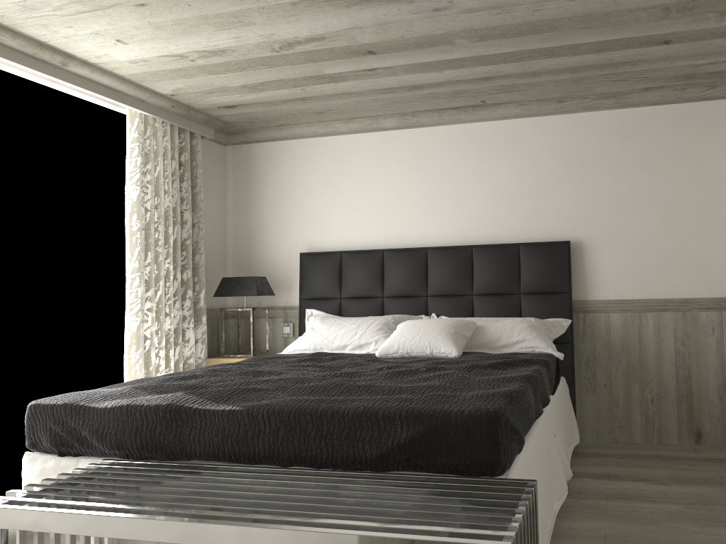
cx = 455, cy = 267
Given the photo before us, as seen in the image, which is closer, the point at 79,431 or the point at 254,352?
the point at 79,431

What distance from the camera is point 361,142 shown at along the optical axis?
5.60 m

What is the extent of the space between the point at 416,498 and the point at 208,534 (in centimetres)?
64

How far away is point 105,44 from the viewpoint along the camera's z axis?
3771 mm

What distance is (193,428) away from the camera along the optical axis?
2603mm

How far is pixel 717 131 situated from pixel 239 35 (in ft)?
11.7

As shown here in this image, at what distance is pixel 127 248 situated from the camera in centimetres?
462

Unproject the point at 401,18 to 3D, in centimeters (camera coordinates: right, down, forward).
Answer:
(-31, -141, 351)

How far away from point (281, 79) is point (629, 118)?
273cm

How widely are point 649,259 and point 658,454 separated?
1494mm

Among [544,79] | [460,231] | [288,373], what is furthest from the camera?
[460,231]

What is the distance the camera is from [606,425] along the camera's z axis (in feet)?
16.4

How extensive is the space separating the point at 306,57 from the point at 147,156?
1677mm

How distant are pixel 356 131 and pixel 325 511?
4.19m

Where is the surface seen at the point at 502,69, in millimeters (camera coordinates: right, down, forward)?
(328, -1393, 4361)

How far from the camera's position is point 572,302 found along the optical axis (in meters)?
5.05

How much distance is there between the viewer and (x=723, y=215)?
4826mm

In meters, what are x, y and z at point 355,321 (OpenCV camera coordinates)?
(-0.81, 0.43, 4.98)

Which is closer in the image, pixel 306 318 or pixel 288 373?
pixel 288 373

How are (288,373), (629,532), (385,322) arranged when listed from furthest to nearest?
1. (385,322)
2. (288,373)
3. (629,532)

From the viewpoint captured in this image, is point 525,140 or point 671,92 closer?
point 671,92

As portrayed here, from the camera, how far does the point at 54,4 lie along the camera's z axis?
10.7 feet

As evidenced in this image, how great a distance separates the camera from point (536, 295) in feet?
16.5
